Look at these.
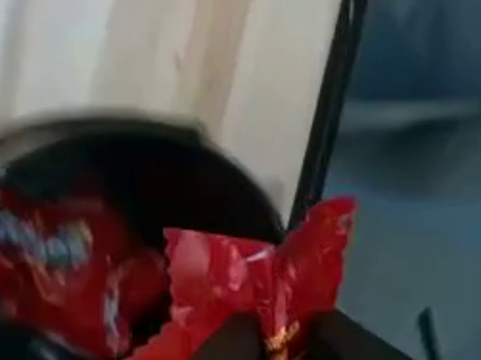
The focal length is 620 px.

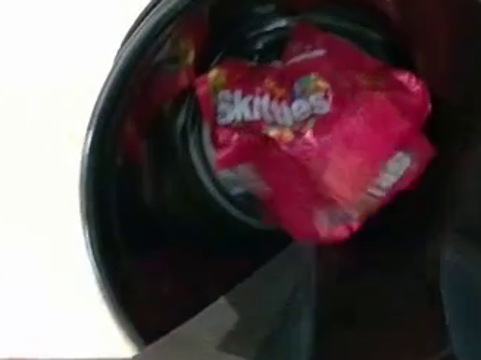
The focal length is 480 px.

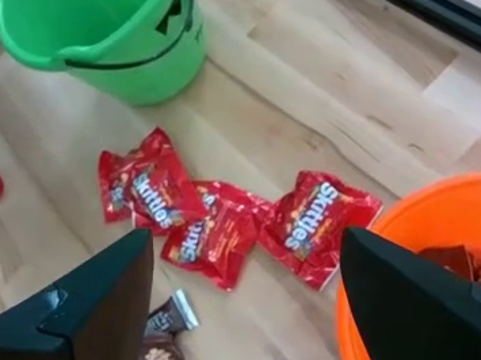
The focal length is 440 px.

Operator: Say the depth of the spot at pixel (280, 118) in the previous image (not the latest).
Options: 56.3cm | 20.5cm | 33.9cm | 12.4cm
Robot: 20.5cm
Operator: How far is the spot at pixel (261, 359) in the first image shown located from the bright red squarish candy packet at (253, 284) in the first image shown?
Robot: 1.7cm
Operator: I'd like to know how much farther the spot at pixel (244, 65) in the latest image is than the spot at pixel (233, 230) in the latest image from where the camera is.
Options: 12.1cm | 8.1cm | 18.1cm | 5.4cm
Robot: 5.4cm
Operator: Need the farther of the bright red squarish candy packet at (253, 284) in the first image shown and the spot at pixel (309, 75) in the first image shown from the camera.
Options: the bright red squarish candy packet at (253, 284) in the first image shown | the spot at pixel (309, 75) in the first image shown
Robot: the spot at pixel (309, 75) in the first image shown
